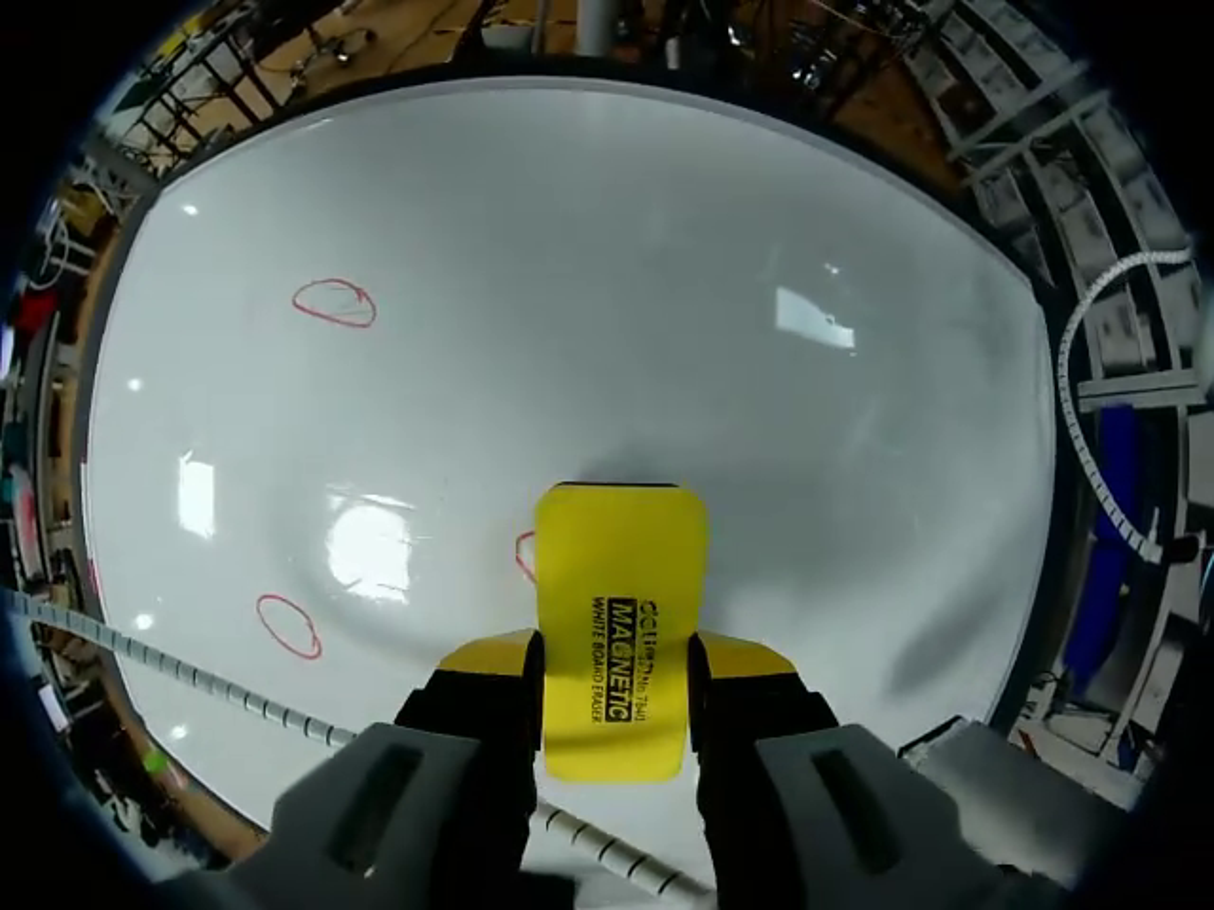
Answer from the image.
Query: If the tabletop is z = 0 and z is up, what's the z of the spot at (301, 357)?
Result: Approximately 0.0 cm.
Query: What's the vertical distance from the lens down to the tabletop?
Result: Approximately 15.1 cm.
